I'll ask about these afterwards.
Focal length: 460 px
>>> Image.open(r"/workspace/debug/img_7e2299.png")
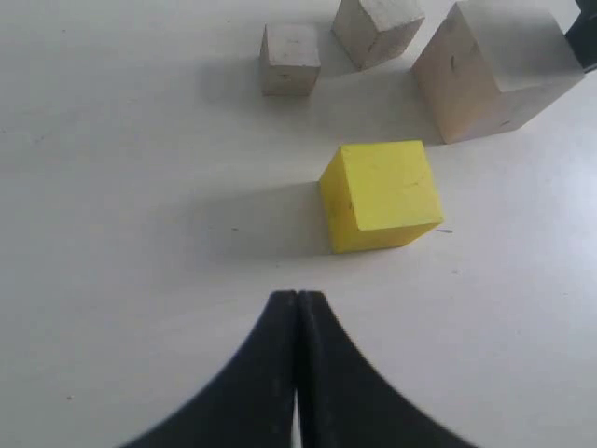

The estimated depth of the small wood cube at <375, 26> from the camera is 36.0 centimeters.
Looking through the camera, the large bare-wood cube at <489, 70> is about 32.4 centimeters away.
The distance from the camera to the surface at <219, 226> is 32.9 centimeters.
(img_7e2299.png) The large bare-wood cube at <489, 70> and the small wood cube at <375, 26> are 9.4 centimeters apart.
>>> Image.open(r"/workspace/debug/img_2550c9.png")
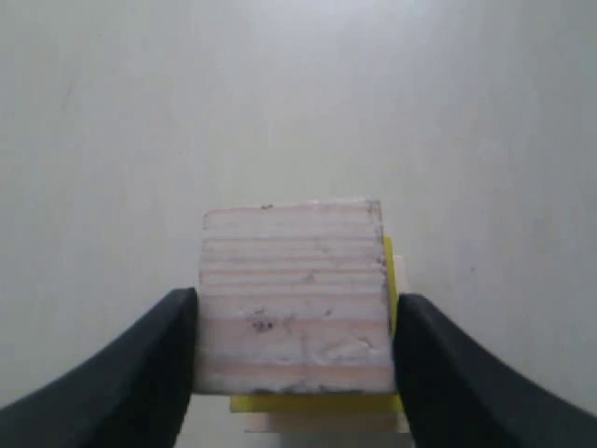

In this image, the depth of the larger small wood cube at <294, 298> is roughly 11.4 centimeters.
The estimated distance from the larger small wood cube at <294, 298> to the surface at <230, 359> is 2.1 centimeters.
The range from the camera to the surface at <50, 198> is 36.8 centimeters.
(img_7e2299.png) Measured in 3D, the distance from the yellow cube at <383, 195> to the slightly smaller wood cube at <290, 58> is 13.1 centimeters.
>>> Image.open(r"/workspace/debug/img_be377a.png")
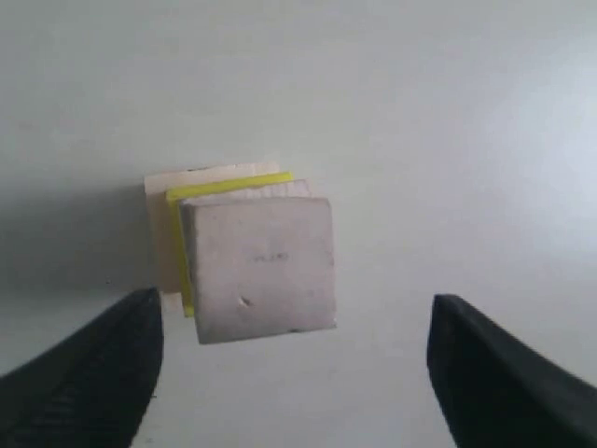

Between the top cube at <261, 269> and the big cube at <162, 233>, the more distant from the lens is the big cube.
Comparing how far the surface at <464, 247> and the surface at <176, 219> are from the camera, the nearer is the surface at <176, 219>.
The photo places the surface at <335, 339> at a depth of 37.3 centimeters.
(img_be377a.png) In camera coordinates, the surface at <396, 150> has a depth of 38.6 centimeters.
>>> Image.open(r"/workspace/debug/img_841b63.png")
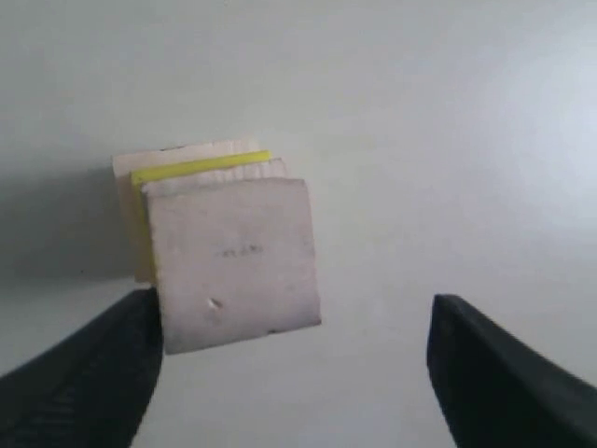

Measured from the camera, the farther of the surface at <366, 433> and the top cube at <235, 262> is the surface at <366, 433>.
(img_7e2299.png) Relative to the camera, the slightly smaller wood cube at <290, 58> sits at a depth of 34.5 centimeters.
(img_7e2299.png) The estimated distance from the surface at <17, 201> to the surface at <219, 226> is 13.3 centimeters.
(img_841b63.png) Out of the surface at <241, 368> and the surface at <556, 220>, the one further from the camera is the surface at <556, 220>.
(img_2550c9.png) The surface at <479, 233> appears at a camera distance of 30.2 centimeters.
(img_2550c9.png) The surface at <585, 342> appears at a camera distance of 26.9 centimeters.
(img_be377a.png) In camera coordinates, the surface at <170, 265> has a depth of 26.3 centimeters.
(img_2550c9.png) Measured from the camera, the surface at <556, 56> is 34.1 centimeters away.
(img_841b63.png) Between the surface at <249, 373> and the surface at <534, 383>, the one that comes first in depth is the surface at <534, 383>.
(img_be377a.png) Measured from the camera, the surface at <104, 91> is 32.8 centimeters away.
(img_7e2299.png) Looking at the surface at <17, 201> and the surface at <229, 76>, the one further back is the surface at <229, 76>.
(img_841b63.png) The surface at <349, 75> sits 35.7 centimeters from the camera.
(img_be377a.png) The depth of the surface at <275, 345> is 36.1 centimeters.
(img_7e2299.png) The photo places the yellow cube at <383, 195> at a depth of 29.3 centimeters.
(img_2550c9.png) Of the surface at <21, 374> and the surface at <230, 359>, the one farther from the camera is the surface at <21, 374>.
